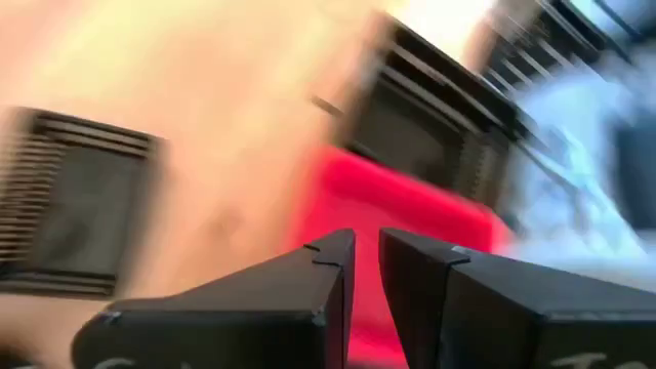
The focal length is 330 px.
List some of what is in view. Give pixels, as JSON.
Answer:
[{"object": "red basket", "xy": [410, 206]}]

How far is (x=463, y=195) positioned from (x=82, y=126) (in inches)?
19.96

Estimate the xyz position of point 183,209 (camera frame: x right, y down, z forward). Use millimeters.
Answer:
(-161, 24, 364)

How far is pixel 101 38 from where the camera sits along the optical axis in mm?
354

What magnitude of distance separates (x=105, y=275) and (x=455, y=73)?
0.54m

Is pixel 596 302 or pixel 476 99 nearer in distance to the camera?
pixel 596 302

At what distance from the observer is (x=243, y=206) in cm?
38.9

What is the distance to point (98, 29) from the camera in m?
0.35

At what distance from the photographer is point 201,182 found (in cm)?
37.5

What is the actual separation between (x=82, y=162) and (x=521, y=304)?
15.68 inches

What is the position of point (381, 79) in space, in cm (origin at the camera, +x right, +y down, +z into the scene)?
(7.6, -15.9, 48.9)

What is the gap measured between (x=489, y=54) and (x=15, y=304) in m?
0.73

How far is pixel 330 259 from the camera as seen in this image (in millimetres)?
67

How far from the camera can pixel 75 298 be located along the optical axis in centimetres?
31.4

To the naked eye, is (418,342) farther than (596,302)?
Yes

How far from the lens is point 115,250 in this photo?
13.10 inches

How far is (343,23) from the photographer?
476mm
